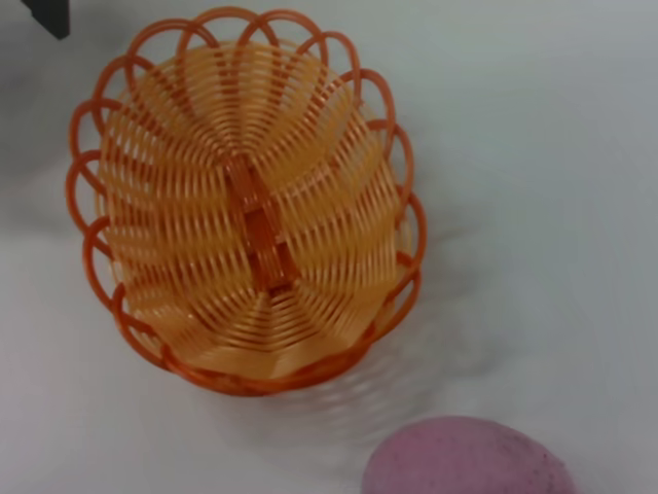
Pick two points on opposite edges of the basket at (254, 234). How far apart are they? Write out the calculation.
Real size ≈ 12.7 cm
Edges: (85, 238), (412, 162)
Size in the image = √((412 - 85)² + (238 - 162)²) = 336 px
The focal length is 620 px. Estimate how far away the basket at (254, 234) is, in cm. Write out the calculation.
Distance = focal length · real size / size in the image = 620 · 12.7 / 336 = 23.4 cm
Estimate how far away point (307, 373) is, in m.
0.194
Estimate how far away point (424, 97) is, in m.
0.302
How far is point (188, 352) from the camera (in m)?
0.211
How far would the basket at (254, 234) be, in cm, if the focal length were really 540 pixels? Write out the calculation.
Distance = focal length · real size / size in the image = 540 · 12.7 / 336 = 20.4 cm
